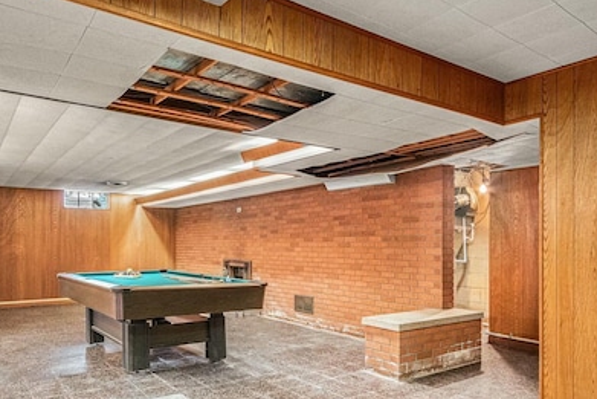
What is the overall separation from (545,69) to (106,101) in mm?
3097

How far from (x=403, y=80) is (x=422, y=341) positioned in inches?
109

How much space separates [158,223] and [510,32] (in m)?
10.5

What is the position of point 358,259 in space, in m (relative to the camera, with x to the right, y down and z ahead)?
(0.88, 0.88, 6.72)

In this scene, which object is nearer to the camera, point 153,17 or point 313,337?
point 153,17

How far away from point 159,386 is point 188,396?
45 centimetres

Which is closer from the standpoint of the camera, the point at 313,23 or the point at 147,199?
the point at 313,23

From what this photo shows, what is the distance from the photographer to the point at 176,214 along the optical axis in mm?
12298

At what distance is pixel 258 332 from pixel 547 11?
5733mm

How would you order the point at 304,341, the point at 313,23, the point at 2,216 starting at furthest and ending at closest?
the point at 2,216, the point at 304,341, the point at 313,23

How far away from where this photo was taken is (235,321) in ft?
26.3

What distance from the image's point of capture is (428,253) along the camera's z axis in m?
5.68

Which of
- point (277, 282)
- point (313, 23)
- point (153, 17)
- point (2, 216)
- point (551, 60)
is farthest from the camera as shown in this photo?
point (2, 216)

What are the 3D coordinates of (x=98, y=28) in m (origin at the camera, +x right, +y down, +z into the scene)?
(-0.91, -0.77, 2.26)

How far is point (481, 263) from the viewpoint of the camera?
8.33 meters

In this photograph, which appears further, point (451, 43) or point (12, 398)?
point (12, 398)

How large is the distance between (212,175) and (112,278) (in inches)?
96.7

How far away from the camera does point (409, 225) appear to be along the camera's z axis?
19.6 feet

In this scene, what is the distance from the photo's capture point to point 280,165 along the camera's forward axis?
5.91 m

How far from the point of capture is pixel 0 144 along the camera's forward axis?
19.5 ft

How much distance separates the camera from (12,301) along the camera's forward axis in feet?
32.1

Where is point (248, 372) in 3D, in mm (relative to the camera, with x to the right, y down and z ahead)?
(-520, 1803, 4749)

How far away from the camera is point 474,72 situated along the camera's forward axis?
3.48 m
